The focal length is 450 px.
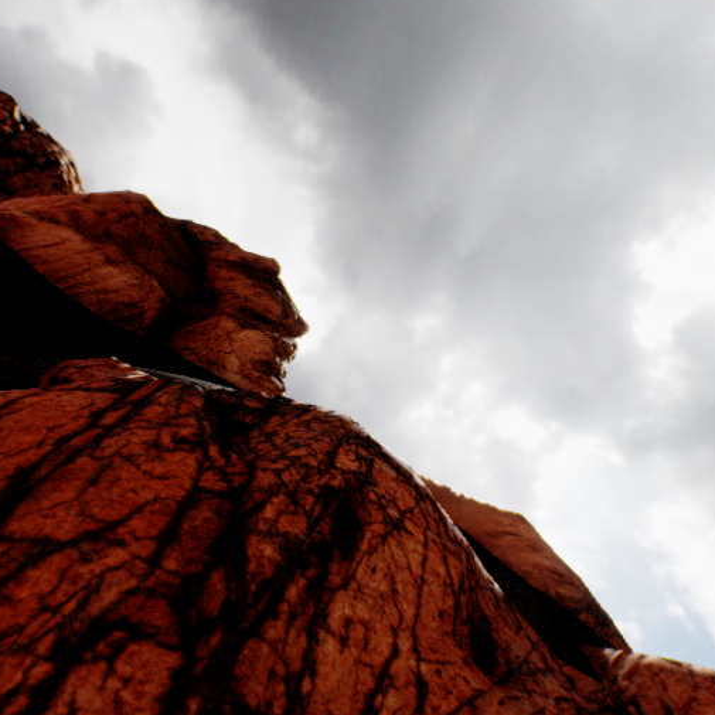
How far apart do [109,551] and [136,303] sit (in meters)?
15.2

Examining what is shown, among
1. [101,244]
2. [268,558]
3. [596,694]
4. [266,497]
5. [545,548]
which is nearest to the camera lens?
[268,558]

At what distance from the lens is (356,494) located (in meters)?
4.41

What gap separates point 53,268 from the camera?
52.0 ft

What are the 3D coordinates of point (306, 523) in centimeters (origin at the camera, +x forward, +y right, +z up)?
(386, -43, -143)

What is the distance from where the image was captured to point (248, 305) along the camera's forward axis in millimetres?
19347

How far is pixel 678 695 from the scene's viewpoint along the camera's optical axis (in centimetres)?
440

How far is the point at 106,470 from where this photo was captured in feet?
12.6

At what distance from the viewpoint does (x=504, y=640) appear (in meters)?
4.51

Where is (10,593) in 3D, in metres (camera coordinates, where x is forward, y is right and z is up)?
(2.91, -2.16, -1.49)

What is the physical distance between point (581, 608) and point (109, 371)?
8.73 meters

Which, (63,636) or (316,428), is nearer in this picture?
(63,636)

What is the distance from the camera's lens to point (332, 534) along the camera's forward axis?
402cm

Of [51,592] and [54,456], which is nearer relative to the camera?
[51,592]

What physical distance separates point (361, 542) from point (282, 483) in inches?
35.7

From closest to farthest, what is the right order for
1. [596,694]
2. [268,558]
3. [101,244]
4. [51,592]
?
[51,592], [268,558], [596,694], [101,244]

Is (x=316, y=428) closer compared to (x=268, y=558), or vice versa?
(x=268, y=558)

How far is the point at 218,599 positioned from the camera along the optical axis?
318 cm

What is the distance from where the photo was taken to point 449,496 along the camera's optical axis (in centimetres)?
898

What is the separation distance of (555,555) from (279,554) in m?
6.86

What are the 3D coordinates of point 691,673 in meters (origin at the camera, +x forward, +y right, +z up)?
(4.66, 3.72, -3.52)

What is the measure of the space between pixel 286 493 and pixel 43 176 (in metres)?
37.7

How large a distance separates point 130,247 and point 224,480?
1697cm
